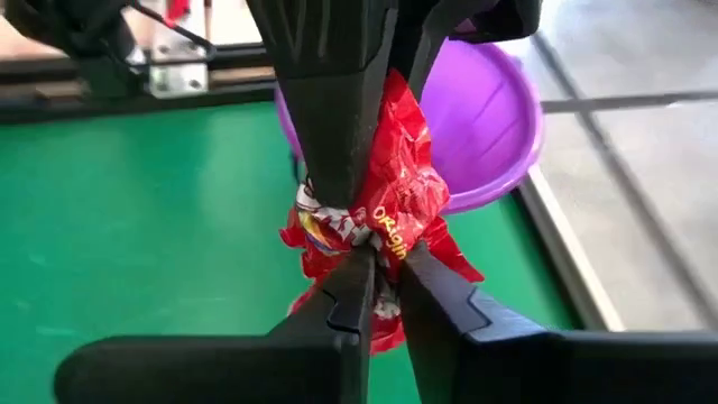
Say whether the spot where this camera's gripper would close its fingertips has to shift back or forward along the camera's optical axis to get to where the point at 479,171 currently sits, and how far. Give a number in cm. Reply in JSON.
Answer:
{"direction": "forward", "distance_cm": 16.1}

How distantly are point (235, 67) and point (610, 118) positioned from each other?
1.825m

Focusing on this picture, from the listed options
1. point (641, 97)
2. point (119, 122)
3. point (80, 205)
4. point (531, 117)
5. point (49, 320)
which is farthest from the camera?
point (641, 97)

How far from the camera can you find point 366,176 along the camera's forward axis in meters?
0.103

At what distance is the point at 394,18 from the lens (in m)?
0.088

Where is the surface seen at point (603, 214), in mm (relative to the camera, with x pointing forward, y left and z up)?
(1384, -940, -57)

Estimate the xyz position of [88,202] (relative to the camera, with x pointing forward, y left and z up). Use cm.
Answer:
(31.3, 23.3, -0.2)

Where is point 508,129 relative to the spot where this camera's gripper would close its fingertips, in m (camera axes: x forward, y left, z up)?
(0.140, -0.093, 0.067)

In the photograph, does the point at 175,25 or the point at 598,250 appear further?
the point at 598,250

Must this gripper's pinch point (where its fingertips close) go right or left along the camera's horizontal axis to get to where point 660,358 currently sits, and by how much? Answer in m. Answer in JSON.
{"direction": "right", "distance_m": 0.019}

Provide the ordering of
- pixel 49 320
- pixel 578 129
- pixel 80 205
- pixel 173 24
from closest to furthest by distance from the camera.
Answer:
pixel 49 320 → pixel 80 205 → pixel 173 24 → pixel 578 129

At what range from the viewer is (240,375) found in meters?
0.035

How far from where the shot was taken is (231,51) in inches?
15.44

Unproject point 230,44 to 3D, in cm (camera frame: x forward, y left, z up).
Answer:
(39.6, 13.8, 17.0)

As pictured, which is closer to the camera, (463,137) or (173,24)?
(463,137)

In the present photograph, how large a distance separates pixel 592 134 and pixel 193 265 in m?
1.783

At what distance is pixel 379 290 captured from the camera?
0.102 metres

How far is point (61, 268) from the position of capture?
28.4 cm

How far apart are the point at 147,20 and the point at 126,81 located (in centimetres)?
10.5

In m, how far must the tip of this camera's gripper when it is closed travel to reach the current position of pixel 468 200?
0.098

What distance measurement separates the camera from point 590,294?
30.2cm

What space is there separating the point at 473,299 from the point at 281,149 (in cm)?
31.3

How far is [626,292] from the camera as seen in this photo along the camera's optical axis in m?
1.234

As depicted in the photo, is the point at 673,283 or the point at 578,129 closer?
the point at 673,283

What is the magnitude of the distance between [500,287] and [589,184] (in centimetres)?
140.0

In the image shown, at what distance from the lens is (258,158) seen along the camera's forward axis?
35.2 cm

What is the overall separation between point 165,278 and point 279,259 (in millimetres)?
90
